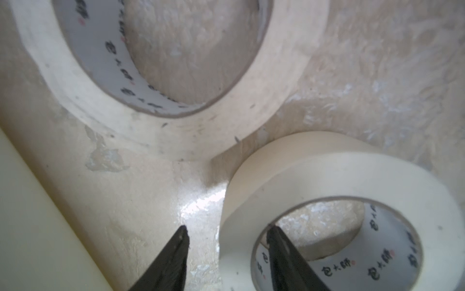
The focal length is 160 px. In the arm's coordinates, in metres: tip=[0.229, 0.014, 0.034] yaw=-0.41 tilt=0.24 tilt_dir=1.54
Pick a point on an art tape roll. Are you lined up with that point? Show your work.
Art tape roll: pixel (406, 251)
Spot straight below the gripper: (231, 237)
Gap right in the image ≈ 0.091 m
Gap up in the image ≈ 0.002 m
Image right, in the arm's axes = (cos(yaw), sin(yaw)) = (cos(-0.41), sin(-0.41)) = (0.917, -0.399)
Image up, in the arm's axes = (-sin(yaw), cos(yaw)) = (0.399, 0.917)
Move = gap right × image right + gap up × image up = 0.091 × (0.917, -0.399) + 0.002 × (0.399, 0.917) = (0.084, -0.034) m
Target = tip + move = (0.229, 0.014) + (0.084, -0.034) = (0.313, -0.020) m
Length of the move = √(0.084² + (-0.034)²) = 0.091 m
Lined up (within 0.02 m)? 0.091 ≥ 0.02, so no
